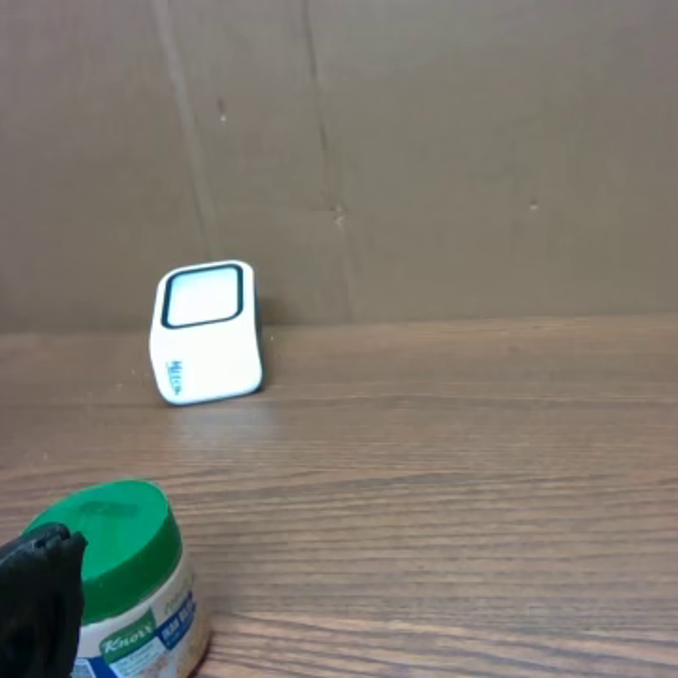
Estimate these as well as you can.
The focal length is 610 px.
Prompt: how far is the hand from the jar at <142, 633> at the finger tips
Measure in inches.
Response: 8.5

